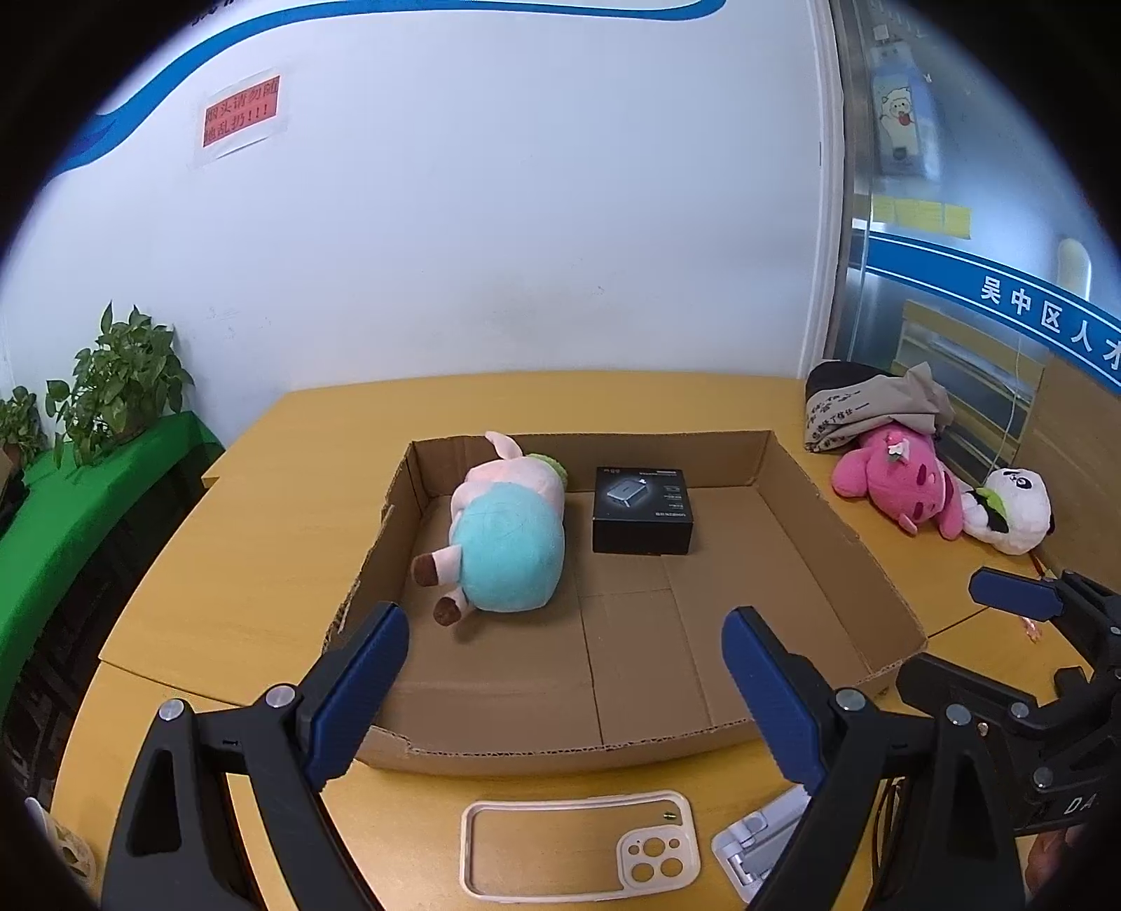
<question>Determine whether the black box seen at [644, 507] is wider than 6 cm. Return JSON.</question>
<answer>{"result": true}</answer>
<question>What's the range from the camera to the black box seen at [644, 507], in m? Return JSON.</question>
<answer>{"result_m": 0.427}</answer>
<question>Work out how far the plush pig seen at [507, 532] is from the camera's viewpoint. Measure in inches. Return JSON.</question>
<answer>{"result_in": 12.6}</answer>
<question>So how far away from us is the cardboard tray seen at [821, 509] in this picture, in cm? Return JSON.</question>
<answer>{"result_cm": 39.1}</answer>
